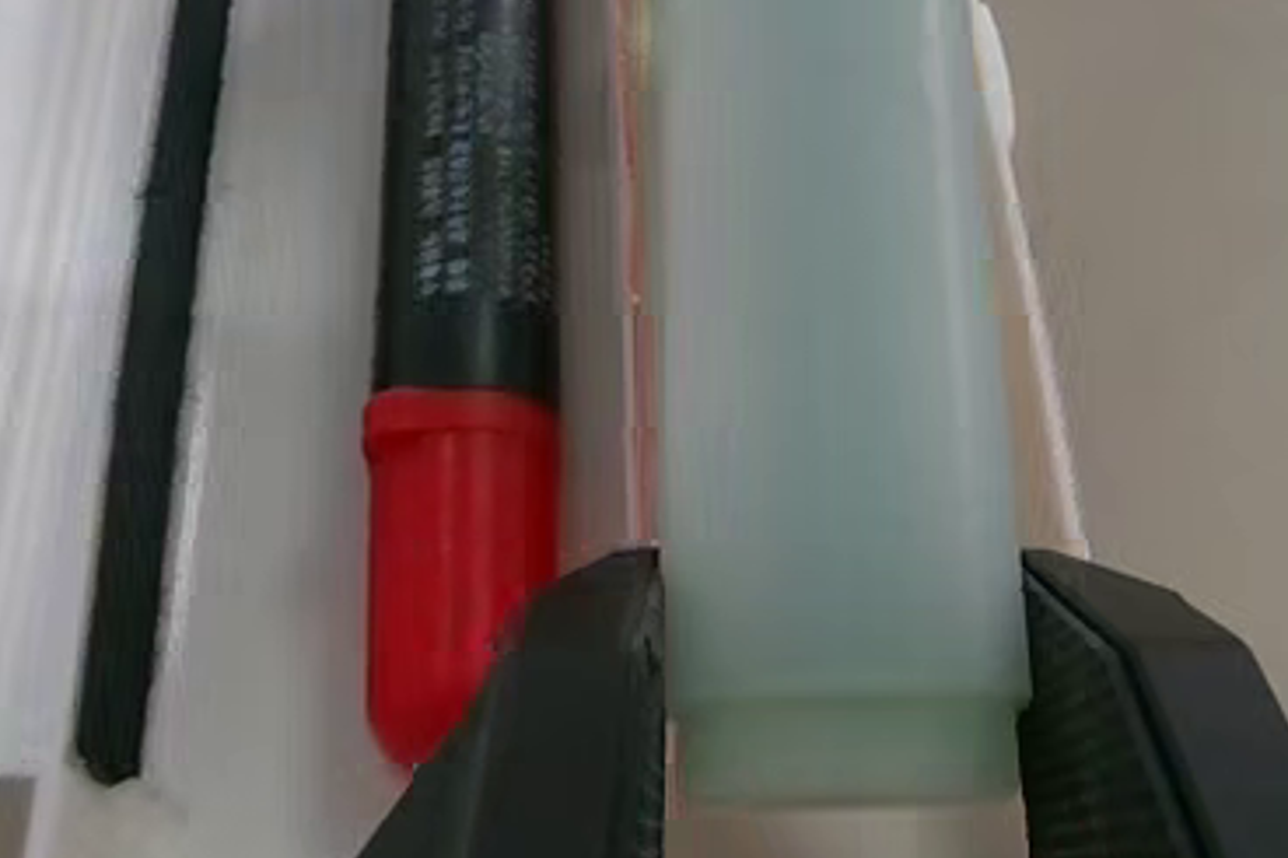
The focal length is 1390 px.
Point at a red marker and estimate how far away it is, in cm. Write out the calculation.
Position in the image: (460, 243)
Opposite edges: (383, 243), (554, 243)
Apparent span = 554 - 383 = 171 px
Physical span ≈ 1.6 cm
Distance = focal length * physical span / apparent span = 1390 * 1.6 / 171 = 13.0 cm
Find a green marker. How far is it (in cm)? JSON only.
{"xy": [817, 446], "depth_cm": 9.8}
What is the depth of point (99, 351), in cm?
11.9
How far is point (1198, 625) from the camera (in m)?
0.08
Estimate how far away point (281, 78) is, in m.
0.15
